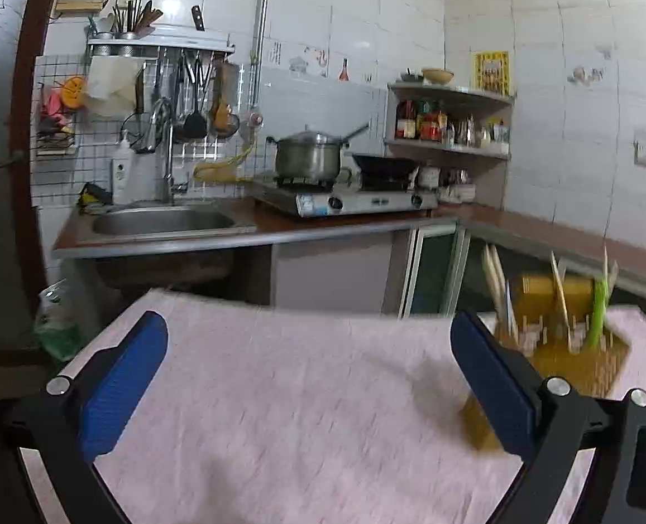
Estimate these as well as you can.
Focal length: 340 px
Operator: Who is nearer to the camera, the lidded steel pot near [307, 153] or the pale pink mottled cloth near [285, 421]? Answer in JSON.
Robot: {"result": "pale pink mottled cloth"}
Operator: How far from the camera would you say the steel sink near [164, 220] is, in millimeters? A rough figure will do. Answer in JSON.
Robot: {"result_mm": 1010}
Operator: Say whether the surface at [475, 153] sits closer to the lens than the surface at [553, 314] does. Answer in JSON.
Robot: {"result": false}
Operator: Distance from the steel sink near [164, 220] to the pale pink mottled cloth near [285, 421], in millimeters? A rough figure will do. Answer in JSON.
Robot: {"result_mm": 876}
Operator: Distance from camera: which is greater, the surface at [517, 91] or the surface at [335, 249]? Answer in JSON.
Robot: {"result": "surface at [517, 91]"}
